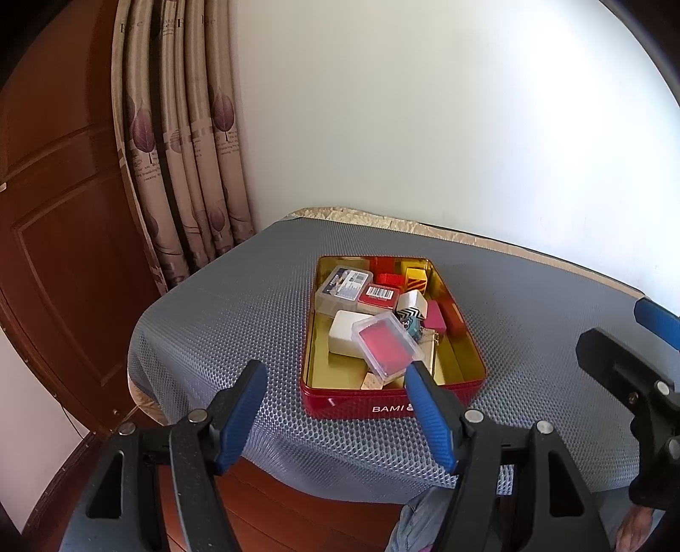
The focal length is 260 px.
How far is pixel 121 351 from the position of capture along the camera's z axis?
687mm

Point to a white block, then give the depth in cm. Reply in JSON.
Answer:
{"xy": [344, 336], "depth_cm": 30.0}

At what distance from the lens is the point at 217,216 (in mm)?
837

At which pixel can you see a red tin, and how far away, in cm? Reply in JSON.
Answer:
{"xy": [391, 408], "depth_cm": 22.7}

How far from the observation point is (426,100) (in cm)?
48.5

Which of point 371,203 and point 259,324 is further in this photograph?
point 371,203

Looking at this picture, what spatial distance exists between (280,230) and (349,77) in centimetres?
47.4

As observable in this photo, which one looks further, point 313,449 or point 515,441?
point 313,449

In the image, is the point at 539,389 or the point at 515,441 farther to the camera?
the point at 539,389

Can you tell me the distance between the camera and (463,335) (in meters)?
0.280

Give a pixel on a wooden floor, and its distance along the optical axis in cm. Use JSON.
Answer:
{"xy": [264, 510], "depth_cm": 55.3}

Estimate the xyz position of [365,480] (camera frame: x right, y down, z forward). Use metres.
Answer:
(0.038, 0.229, 0.256)

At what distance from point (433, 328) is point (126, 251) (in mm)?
873

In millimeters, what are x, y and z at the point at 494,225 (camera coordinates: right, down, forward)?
(426, -177, 585)

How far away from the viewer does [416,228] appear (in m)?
0.646

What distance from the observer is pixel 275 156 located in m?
0.781

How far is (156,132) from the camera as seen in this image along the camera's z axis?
547 mm

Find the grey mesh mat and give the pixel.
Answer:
(238, 306)

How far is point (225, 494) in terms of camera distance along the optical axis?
579 millimetres

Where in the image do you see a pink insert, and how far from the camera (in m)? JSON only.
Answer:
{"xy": [387, 350], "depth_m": 0.270}

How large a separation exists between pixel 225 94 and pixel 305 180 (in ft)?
1.477

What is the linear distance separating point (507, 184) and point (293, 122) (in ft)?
2.106

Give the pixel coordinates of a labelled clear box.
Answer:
(347, 287)
